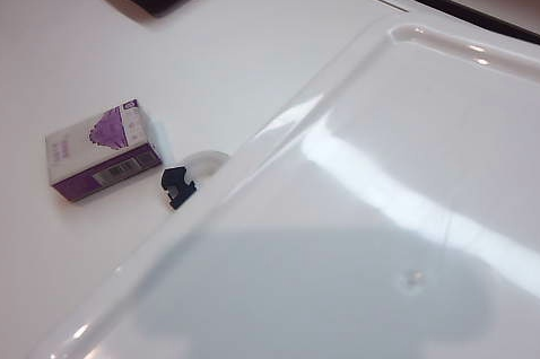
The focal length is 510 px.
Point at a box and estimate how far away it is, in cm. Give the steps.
Location: (106, 148)
Edge pixels: (48, 173), (146, 132)
Apparent span = √((146 − 48)² + (173 − 132)²) = 106 px
Physical span ≈ 7.3 cm
Depth = focal length × physical span ÷ apparent span = 510 × 7.3 ÷ 106 = 35.1 cm
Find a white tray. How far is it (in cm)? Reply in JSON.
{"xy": [429, 265], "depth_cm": 28.7}
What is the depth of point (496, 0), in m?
0.41
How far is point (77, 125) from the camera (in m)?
0.38
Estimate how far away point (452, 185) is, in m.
0.31
